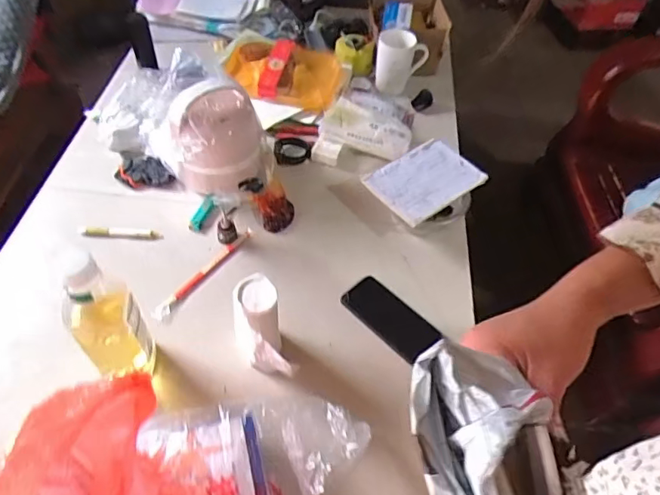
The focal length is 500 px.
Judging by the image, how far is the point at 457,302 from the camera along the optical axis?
31.15 inches

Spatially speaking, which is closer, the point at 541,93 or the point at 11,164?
the point at 11,164

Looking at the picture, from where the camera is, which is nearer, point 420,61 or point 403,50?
point 403,50

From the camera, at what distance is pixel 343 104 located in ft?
3.085

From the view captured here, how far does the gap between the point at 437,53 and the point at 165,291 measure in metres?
0.804

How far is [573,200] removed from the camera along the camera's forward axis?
1223mm

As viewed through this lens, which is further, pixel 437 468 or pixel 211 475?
pixel 211 475

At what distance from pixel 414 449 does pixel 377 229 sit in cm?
37.5

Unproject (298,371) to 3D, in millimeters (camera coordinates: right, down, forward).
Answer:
(-44, 173, 698)

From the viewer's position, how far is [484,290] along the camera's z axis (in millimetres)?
1312

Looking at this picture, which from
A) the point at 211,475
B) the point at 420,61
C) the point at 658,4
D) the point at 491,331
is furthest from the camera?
the point at 658,4

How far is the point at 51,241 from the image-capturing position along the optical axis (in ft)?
2.652

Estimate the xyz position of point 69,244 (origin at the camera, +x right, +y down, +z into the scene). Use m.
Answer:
(-0.418, -0.004, 0.805)

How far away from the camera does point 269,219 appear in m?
0.869

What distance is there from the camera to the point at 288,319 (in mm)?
752

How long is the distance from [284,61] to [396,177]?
347mm

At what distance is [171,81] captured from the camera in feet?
2.413

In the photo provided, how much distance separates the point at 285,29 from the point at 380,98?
0.270 m

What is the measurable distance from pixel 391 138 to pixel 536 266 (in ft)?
1.928

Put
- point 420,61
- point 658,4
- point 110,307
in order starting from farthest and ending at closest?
point 658,4
point 420,61
point 110,307

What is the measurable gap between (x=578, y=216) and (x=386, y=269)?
0.666 meters

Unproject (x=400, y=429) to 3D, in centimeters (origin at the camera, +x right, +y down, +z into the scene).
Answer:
(9.4, 24.2, 66.7)

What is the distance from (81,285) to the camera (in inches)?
21.45
